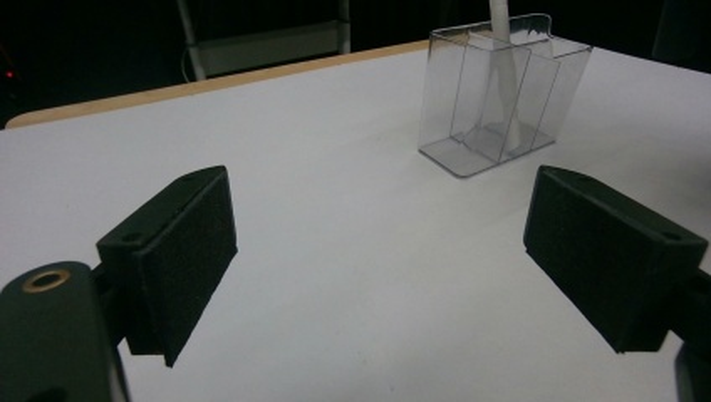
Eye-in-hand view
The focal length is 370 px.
Input: Estimate depth: the surface at (448,290). In millimeters, please.
Output: 214
Input: Is the stick @ (505,76) less than 200 mm from the camera? Yes or no?
Output: No
Input: Guess how far the organiser @ (493,101) is from the lens. In millimeters, please.
Output: 273
Input: Next, the distance between the stick @ (505,76) and the surface at (180,158). In millimeters, please.
Output: 281
Input: I want to know how far the surface at (180,158) is from the camera. In millimeters, please.
Output: 329
Input: Depth estimate for the surface at (468,32), please. In millimeters, please.
Output: 298
Input: Which lies at a shorter distance from the camera: the surface at (299,309) or the surface at (520,92)?
Output: surface at (299,309)
Input: Quick one: depth of the surface at (103,176)? In millimeters, please.
Output: 307
